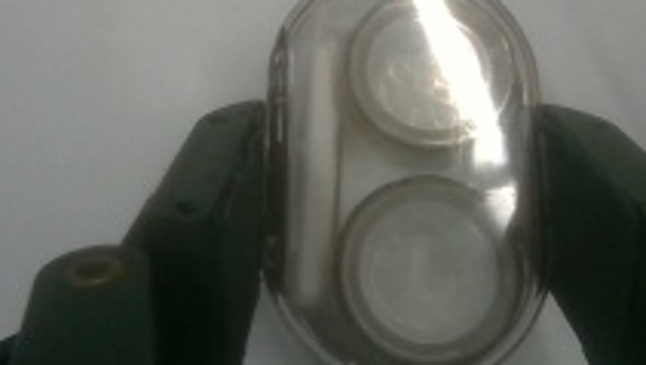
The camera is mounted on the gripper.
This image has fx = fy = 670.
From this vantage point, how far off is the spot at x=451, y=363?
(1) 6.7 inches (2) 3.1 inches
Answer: 2
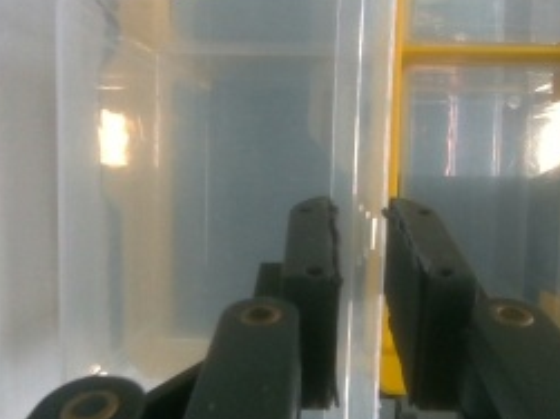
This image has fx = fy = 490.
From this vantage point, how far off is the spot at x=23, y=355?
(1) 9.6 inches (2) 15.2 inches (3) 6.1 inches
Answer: 3
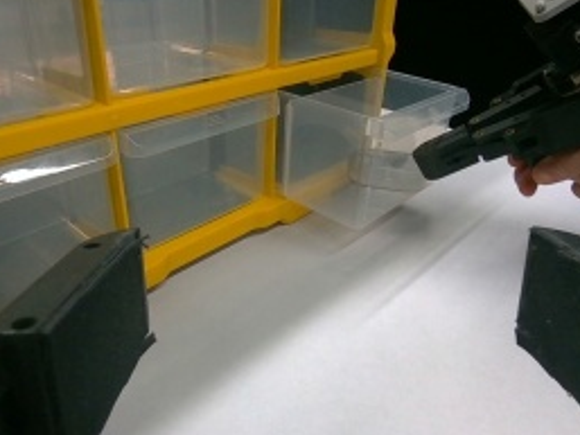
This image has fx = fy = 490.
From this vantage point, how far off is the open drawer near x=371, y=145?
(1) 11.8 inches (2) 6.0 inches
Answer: 1
